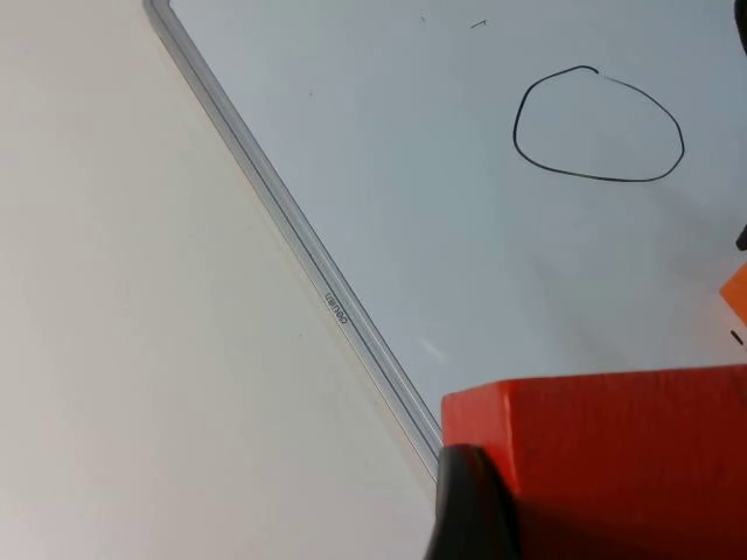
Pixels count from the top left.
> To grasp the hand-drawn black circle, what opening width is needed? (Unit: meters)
0.11 m.
